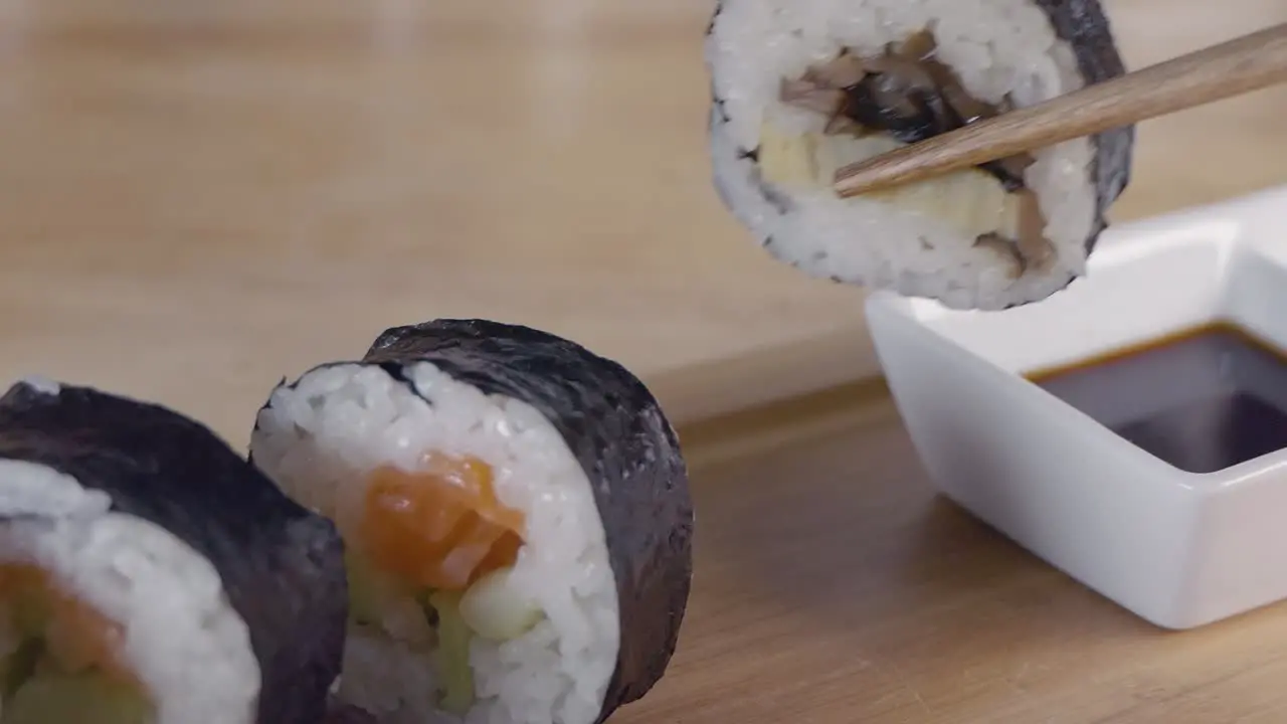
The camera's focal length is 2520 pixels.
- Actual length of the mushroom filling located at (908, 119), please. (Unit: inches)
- Estimated 1.3 in.
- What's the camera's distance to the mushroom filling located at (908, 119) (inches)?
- I'd estimate 10.6 in.
